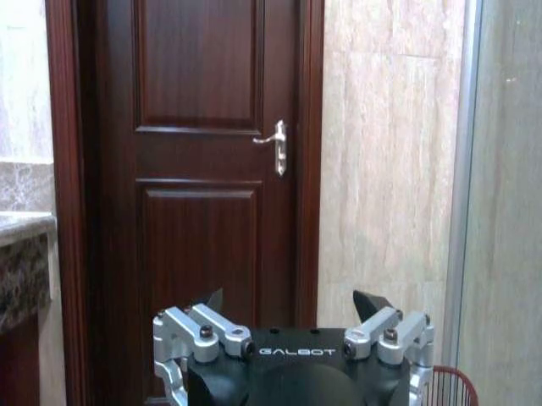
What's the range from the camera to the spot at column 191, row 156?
944 mm

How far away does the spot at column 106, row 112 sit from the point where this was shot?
897 mm

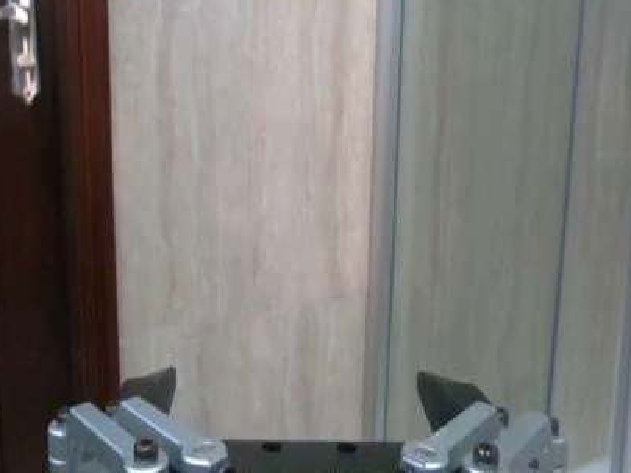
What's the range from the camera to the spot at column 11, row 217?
768 mm

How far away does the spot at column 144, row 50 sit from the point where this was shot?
753 mm

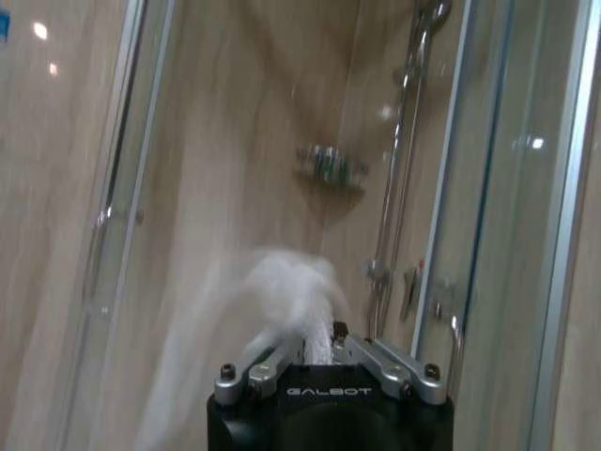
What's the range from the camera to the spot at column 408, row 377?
130 mm

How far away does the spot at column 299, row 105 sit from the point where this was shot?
1250 mm

